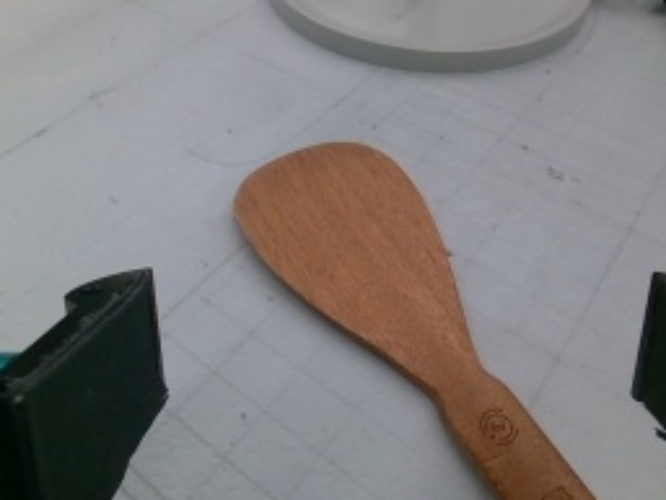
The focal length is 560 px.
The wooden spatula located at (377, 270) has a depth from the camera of 21.7 cm.
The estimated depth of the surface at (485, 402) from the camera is 18.1 cm.
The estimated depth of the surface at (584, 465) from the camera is 17.7 cm.
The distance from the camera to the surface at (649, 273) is 22.6 cm.
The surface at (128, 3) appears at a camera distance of 35.3 cm.
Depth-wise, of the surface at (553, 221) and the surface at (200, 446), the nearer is the surface at (200, 446).
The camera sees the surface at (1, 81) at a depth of 30.2 cm.
